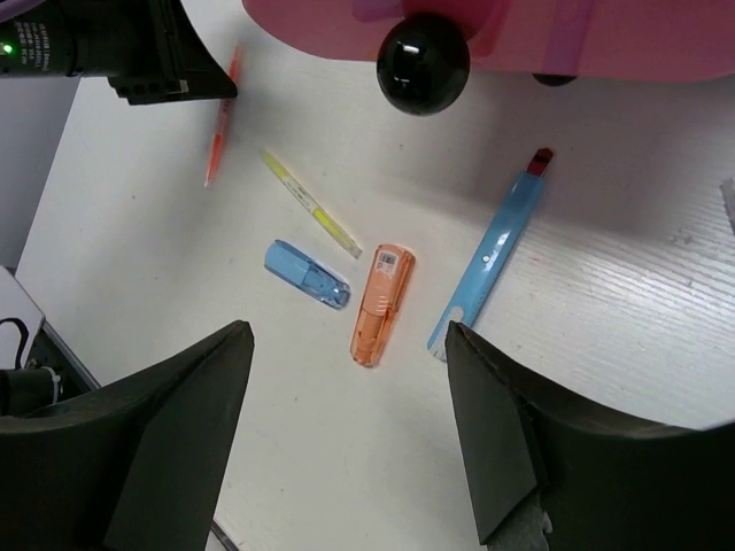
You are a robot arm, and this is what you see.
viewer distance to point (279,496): 34.5 cm
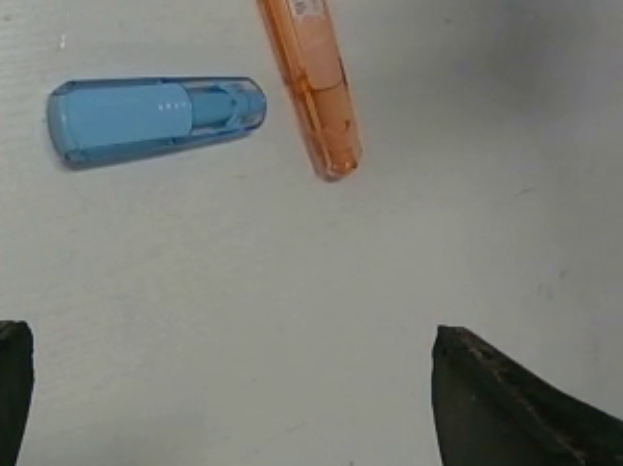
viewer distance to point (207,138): 30.3 cm
